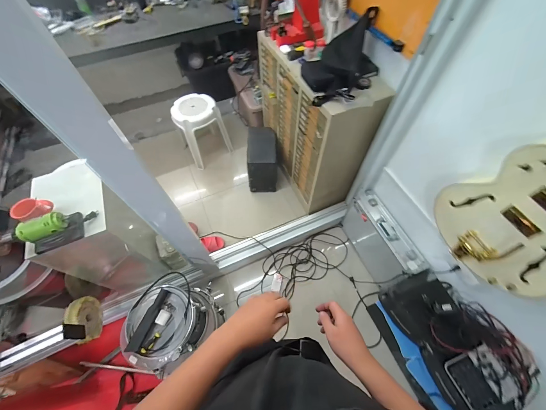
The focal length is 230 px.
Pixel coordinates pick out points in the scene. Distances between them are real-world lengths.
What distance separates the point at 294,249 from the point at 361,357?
1.18 metres

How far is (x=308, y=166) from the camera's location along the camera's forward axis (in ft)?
4.60

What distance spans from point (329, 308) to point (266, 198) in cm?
141.8

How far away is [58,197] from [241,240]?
0.96 m

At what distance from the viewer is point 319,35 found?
128.5cm

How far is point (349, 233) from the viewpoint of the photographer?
1.67 meters

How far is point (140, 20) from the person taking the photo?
5.390ft

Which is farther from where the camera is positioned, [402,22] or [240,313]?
[402,22]

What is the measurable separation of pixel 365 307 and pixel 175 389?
4.402ft

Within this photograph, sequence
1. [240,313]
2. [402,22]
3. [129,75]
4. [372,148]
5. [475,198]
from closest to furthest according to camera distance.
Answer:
[240,313]
[475,198]
[402,22]
[372,148]
[129,75]

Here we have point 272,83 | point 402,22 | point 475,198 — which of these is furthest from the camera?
point 272,83

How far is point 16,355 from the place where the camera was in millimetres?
610

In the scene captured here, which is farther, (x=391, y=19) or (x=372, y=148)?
(x=372, y=148)

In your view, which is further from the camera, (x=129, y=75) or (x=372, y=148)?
(x=129, y=75)

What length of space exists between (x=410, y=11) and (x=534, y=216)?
2.887ft

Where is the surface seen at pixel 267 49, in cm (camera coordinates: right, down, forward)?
(-3.0, -89.0, 135.0)

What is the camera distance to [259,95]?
5.822 ft

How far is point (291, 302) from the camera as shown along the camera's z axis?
4.876ft

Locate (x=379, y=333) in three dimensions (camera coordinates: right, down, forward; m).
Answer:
(0.623, 0.753, 1.379)

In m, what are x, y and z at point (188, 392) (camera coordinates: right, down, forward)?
(-0.136, 0.301, 0.379)

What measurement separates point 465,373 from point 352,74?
1243mm

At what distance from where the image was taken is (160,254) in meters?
1.35

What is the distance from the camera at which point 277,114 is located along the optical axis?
1.54 m
